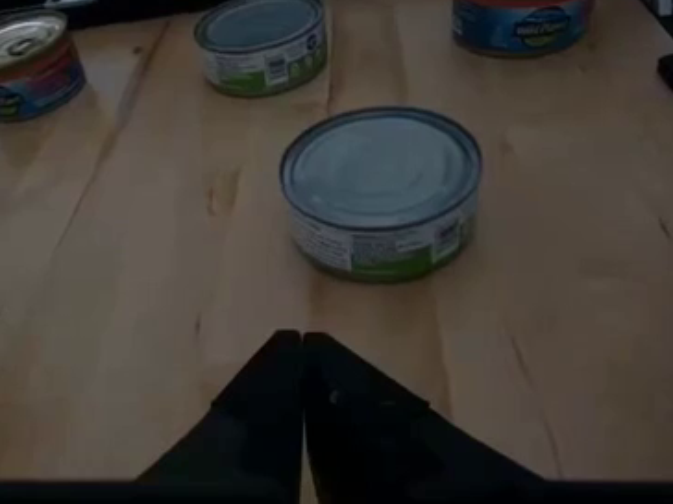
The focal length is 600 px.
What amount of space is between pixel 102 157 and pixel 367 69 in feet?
0.578

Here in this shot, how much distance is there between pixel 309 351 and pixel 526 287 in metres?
0.171

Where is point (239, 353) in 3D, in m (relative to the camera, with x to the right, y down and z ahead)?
(-0.039, 0.040, 0.235)

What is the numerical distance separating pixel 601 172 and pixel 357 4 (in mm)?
251

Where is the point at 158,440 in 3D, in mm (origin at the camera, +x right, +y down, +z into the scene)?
(-65, 69, 210)

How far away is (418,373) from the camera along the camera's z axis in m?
0.223

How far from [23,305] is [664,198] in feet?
0.955

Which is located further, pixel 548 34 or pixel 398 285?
pixel 548 34

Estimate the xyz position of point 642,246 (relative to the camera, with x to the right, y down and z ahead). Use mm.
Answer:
(121, -2, 258)

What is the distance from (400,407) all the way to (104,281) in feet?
0.749

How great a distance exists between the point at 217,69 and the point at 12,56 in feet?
0.466

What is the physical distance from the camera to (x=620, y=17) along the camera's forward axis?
0.399 metres

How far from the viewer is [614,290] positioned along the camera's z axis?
0.796 feet

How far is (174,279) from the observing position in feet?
0.883

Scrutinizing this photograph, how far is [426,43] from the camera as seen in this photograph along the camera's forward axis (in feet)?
1.332

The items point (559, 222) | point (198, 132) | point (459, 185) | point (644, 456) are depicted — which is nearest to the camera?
point (644, 456)

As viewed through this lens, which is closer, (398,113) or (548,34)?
(398,113)

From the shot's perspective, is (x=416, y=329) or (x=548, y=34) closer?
(x=416, y=329)

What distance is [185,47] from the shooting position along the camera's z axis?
448mm

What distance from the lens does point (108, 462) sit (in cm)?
20.4

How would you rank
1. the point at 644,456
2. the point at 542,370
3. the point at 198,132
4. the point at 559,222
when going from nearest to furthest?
the point at 644,456 < the point at 542,370 < the point at 559,222 < the point at 198,132

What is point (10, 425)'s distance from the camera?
217 millimetres

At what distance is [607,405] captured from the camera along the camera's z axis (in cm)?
20.8
